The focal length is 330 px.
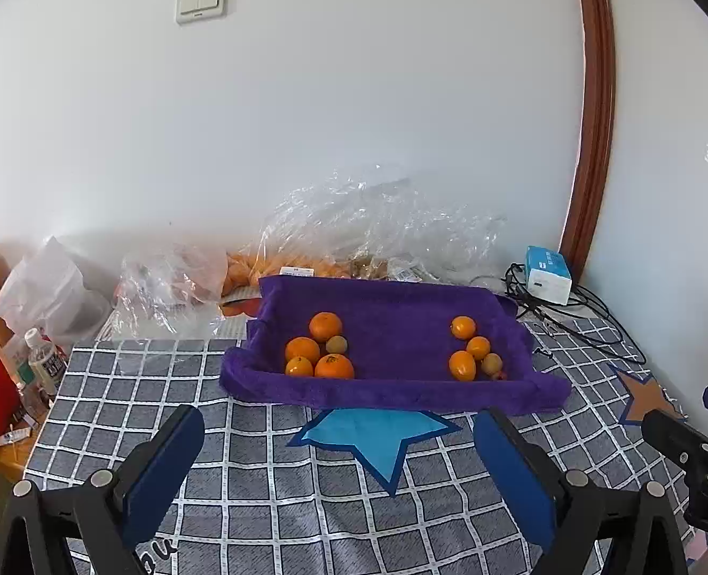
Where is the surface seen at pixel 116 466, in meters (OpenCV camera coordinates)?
(-0.233, 0.170, 0.222)

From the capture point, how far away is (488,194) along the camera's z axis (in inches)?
24.06

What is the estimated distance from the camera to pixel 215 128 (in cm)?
48.1

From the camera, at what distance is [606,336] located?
0.460 meters

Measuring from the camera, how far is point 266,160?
52.5 centimetres

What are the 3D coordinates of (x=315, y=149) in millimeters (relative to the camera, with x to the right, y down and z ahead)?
(-64, -240, 529)

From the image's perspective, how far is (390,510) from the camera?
0.227 metres

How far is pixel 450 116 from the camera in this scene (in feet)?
1.740

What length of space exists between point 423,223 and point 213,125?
1.313 feet

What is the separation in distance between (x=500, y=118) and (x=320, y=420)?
0.613 m

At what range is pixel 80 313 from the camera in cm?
45.5

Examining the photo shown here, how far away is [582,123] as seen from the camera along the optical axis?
1.786 feet

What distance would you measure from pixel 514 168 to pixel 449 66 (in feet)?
0.801

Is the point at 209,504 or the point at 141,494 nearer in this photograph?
the point at 141,494

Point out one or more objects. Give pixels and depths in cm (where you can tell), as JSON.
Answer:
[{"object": "greenish fruit", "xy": [492, 363], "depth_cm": 36.5}, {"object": "bottle", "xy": [45, 361]}, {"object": "blue-white box", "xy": [549, 274], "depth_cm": 52.8}, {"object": "purple cloth tray", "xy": [398, 317], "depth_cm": 46.7}]

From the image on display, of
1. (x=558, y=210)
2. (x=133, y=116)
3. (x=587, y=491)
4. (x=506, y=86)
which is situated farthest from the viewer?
(x=558, y=210)

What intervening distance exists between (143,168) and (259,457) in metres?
0.529

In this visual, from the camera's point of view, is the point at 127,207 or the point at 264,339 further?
the point at 127,207
